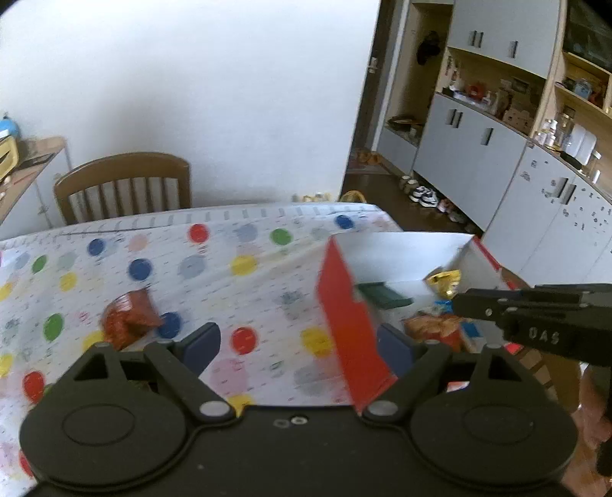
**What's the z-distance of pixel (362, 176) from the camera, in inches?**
Around 100.7 inches

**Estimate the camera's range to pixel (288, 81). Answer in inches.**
Around 38.5 inches

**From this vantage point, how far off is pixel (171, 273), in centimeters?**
Around 42.5 centimeters

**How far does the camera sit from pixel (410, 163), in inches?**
Around 97.7 inches

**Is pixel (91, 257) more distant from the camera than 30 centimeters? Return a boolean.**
True

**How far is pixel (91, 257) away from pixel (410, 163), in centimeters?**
Around 267.0 centimeters

